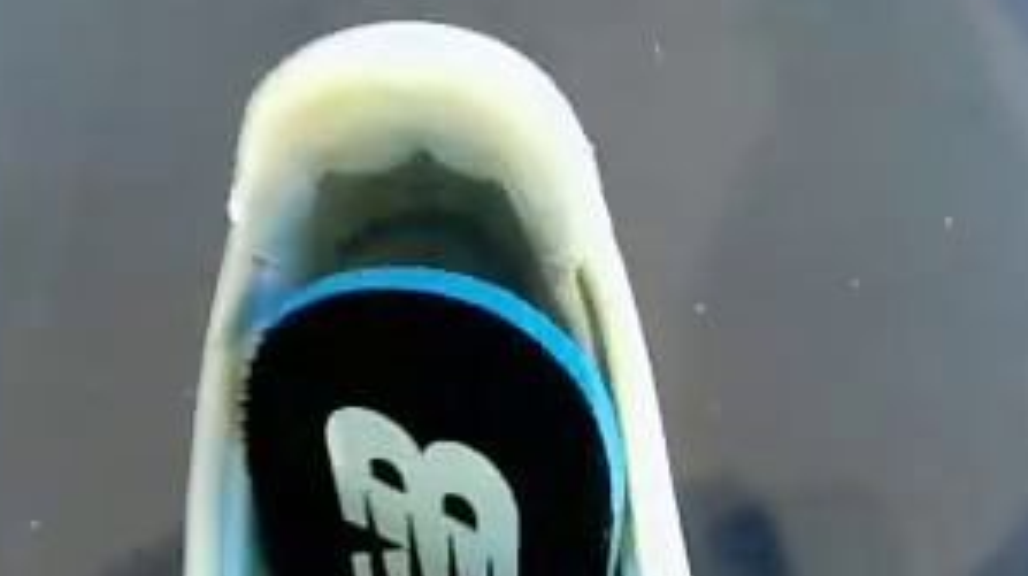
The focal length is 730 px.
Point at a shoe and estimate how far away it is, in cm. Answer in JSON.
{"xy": [426, 415], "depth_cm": 10.0}
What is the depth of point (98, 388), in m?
0.184
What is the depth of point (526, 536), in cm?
10.7
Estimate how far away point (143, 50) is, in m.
0.202
